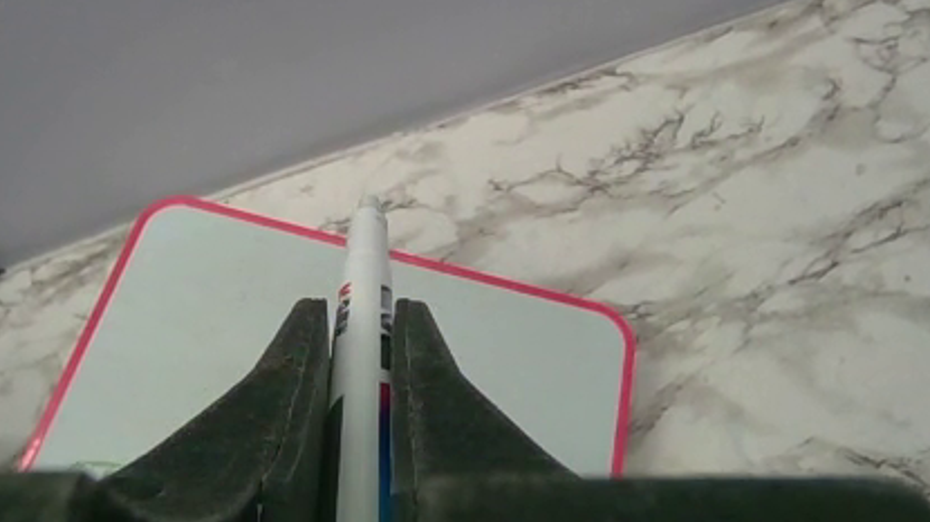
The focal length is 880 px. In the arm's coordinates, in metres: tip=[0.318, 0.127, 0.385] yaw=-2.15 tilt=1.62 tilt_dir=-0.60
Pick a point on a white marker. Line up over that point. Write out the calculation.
White marker: pixel (366, 303)
Spot straight below the gripper: (368, 325)
Error right in the picture ≈ 0.002 m
Error up in the picture ≈ 0.000 m
Picture right, in the arm's axes = (cos(yaw), sin(yaw)) = (cos(-2.15), sin(-2.15)) = (-0.547, -0.837)
Picture up, in the arm's axes = (-sin(yaw), cos(yaw)) = (0.837, -0.547)
Move = error right · picture right + error up · picture up = 0.002 · (-0.547, -0.837) + 0.000 · (0.837, -0.547) = (-0.001, -0.002) m
New position = tip + move = (0.318, 0.127) + (-0.001, -0.002) = (0.317, 0.125) m
Length of the move = √((-0.001)² + (-0.002)²) = 0.002 m
Lined up before moving (within 0.02 m)? 0.002 < 0.02, so yes
